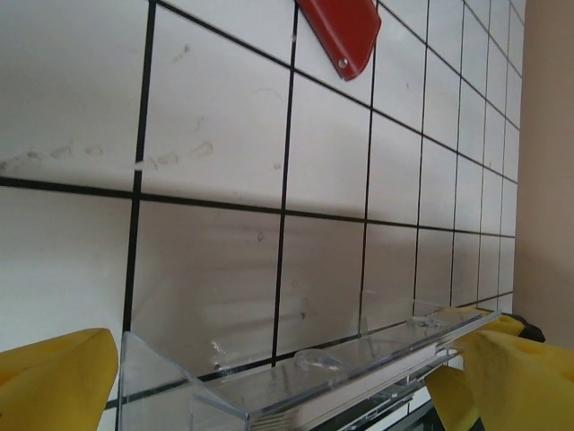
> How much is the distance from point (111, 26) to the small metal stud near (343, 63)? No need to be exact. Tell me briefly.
About 16 centimeters apart.
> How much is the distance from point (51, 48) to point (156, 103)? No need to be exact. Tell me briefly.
About 5 centimeters apart.
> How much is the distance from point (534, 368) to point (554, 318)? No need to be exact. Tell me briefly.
About 74 centimeters apart.
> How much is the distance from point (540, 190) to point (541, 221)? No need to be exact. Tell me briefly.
About 6 centimeters apart.
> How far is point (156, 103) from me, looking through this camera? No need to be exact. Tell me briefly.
Roughly 18 centimeters from the viewpoint.
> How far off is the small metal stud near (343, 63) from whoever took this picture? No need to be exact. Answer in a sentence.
Its depth is about 27 centimeters.
